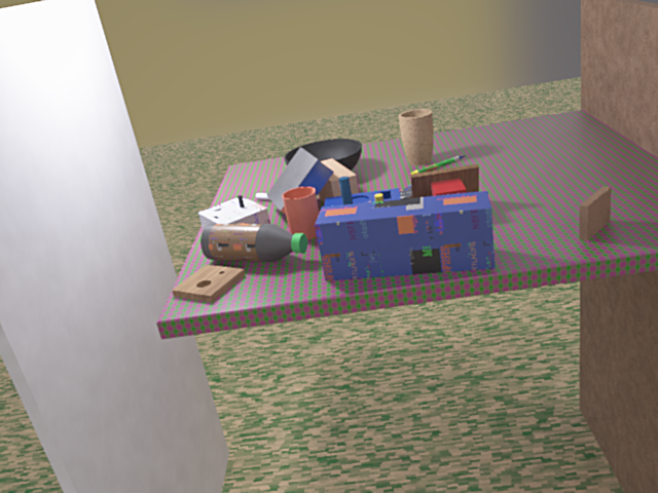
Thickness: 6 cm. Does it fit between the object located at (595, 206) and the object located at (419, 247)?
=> Yes
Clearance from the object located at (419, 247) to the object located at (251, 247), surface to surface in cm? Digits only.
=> 4
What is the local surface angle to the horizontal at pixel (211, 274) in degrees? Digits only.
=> 1
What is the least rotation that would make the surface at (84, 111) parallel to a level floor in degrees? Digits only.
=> 90
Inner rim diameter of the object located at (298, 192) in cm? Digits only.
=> 5
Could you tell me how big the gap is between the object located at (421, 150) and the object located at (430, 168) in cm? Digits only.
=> 3
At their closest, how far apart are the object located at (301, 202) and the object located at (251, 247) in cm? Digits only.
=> 4
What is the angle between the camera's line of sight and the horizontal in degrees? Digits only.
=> 25
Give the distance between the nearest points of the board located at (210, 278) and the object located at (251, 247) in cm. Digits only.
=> 2
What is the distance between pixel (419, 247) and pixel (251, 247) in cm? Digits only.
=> 26
